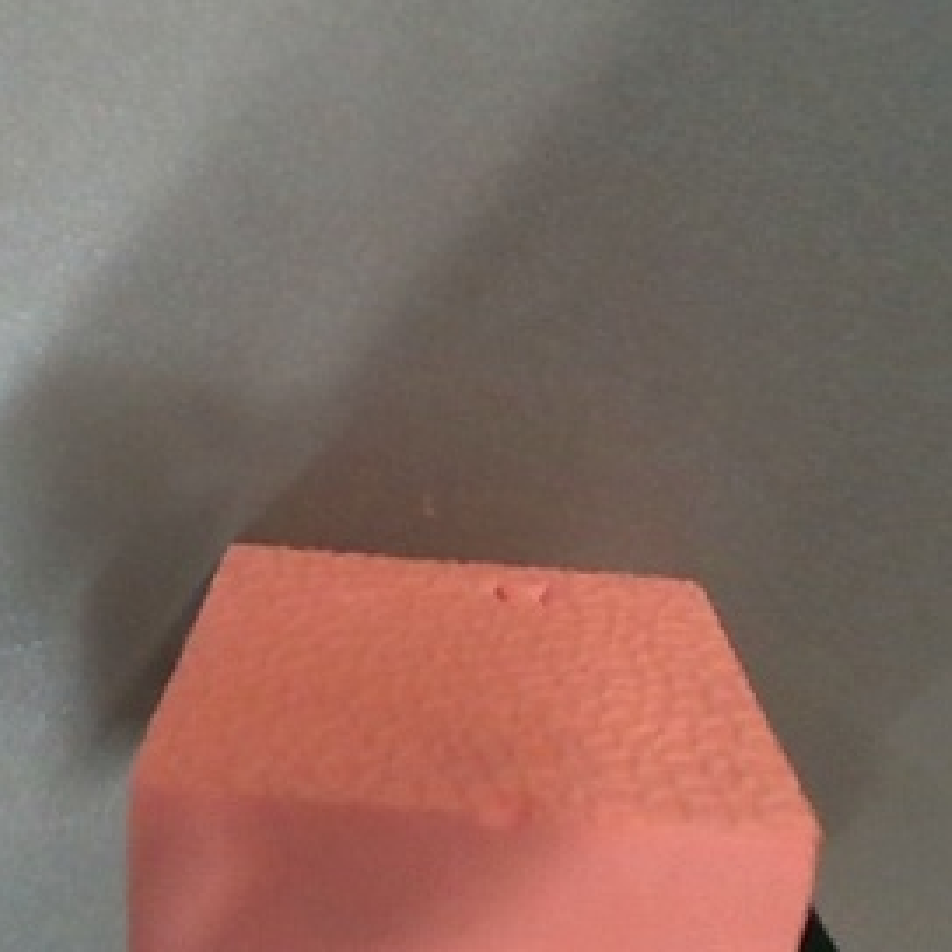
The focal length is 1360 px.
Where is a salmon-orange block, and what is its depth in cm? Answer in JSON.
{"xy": [481, 831], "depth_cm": 11.6}
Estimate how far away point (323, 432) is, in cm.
16.8
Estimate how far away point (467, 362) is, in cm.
16.6
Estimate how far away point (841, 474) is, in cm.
16.9
